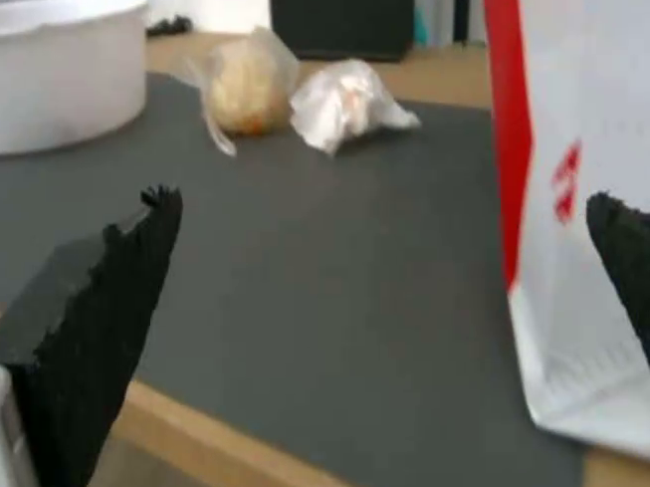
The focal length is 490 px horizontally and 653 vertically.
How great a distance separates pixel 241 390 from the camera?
23.0 cm

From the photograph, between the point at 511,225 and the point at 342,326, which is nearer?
the point at 511,225

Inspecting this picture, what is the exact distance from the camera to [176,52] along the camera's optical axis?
2.786ft

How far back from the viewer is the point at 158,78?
0.654 m

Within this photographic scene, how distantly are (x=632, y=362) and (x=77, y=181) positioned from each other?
0.408 meters

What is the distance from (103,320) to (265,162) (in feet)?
1.122

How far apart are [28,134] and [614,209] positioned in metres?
0.496

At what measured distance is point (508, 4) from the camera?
19.1cm

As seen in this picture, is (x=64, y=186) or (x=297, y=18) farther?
(x=297, y=18)

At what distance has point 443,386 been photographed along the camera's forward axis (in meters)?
0.224

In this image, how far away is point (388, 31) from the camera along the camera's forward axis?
0.677 metres

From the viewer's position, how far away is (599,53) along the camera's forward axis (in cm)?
15.3

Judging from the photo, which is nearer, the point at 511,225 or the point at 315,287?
the point at 511,225

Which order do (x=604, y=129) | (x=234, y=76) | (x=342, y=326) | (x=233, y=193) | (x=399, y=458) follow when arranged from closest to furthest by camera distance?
(x=604, y=129)
(x=399, y=458)
(x=342, y=326)
(x=233, y=193)
(x=234, y=76)

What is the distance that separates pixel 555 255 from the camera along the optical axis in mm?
181

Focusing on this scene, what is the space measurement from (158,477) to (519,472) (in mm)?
1179

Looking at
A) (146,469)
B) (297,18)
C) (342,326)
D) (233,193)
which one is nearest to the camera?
(342,326)

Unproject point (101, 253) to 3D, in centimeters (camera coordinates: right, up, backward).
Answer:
(-4.2, -0.1, -9.3)

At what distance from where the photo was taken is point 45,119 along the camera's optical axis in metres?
0.457

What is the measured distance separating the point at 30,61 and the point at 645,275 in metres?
0.481

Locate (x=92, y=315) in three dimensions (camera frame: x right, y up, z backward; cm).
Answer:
(-4.0, -0.9, -8.6)

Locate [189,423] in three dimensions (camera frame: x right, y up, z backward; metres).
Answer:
(-0.060, -0.060, -0.223)

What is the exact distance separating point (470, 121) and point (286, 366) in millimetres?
324
